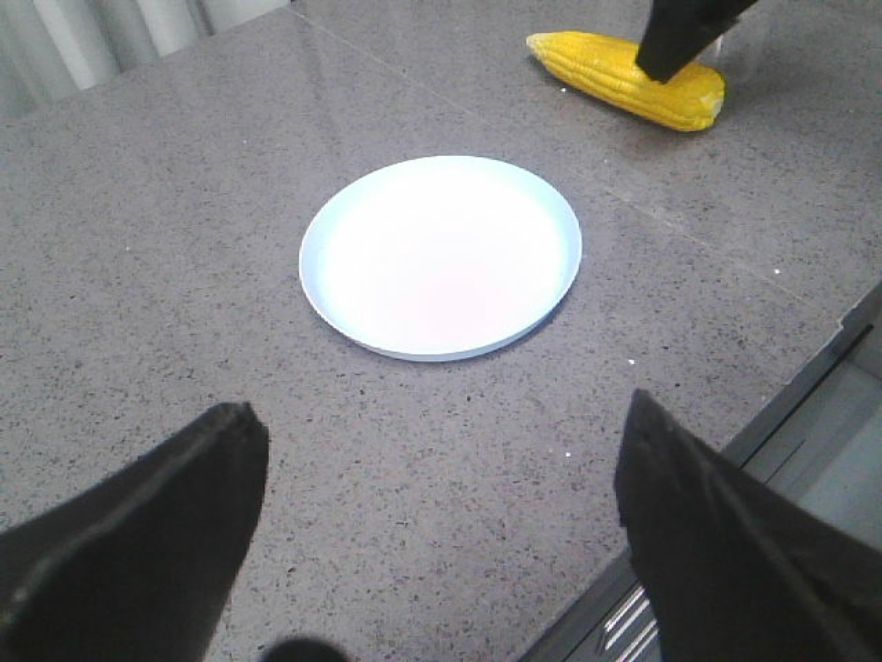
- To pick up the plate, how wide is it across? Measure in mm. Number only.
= 180
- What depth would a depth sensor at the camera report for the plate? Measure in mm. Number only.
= 452
